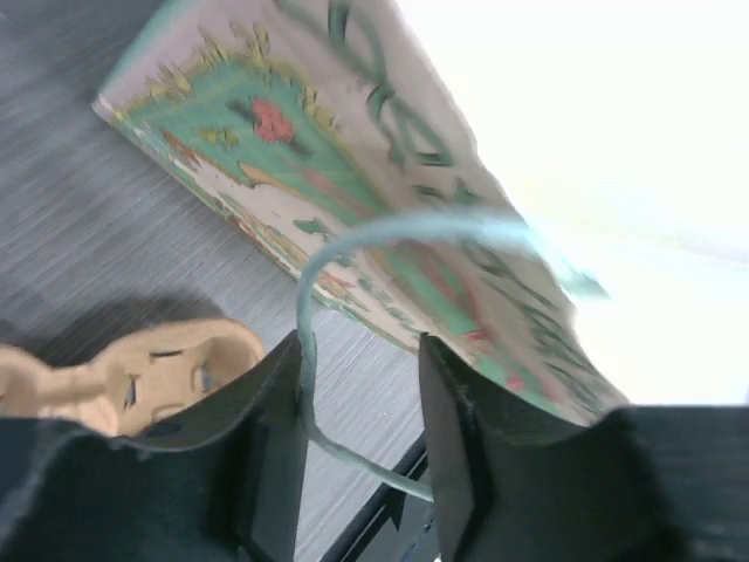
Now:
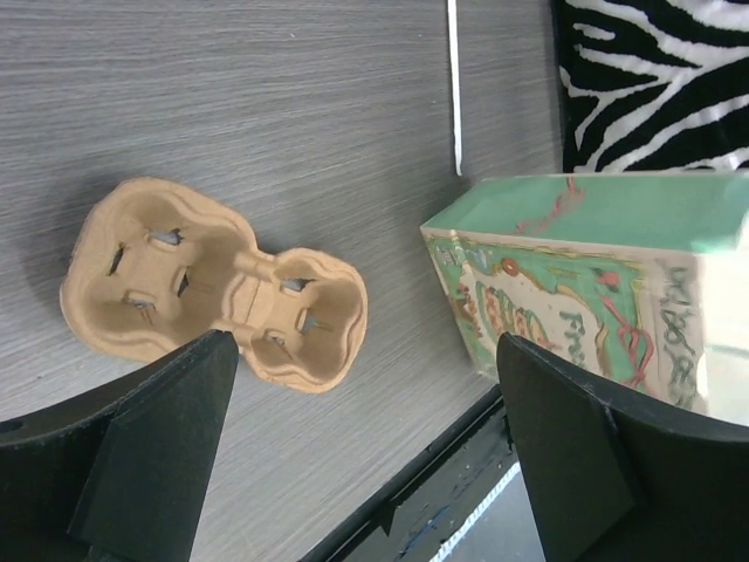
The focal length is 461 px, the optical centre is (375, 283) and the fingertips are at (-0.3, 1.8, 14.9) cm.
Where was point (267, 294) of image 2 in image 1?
[110, 405]
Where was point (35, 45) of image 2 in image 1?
out of view
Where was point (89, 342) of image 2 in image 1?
out of view
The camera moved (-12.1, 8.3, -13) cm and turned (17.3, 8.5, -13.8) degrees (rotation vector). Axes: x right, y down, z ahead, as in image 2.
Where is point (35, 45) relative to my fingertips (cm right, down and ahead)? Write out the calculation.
Same point in image 1: out of view, so can't triangulate
Depth by eye ≈ 24.8 cm
Right of the camera ≈ -18.5 cm
Down from the camera ≈ -13.0 cm
Offset = (right, down, depth) - fingertips = (-18.5, -13.0, 24.8) - (-0.3, 1.8, 14.9) = (-18.2, -14.8, 9.9) cm
Between the fingers? no
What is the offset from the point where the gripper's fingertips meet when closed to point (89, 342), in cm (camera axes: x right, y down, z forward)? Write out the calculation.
Same point in image 1: out of view, so can't triangulate
Depth by eye ≈ 24.3 cm
Right of the camera ≈ -15.3 cm
Down from the camera ≈ 3.1 cm
Offset = (right, down, depth) - fingertips = (-15.3, 3.1, 24.3) - (-0.3, 1.8, 14.9) = (-15.0, 1.3, 9.4) cm
Between the fingers? no
